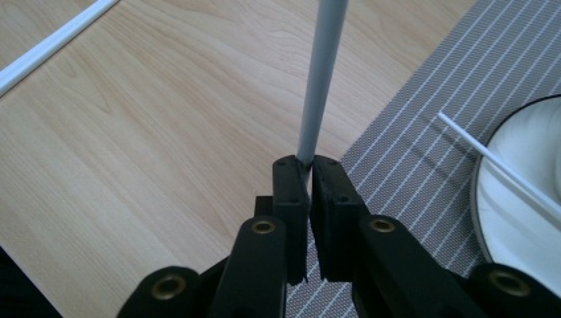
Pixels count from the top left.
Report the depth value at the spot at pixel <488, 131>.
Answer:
That's 244 millimeters.
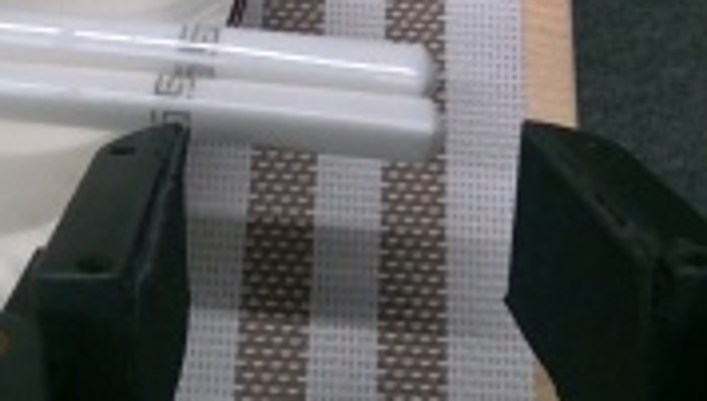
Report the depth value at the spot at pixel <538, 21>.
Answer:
That's 167 millimeters.
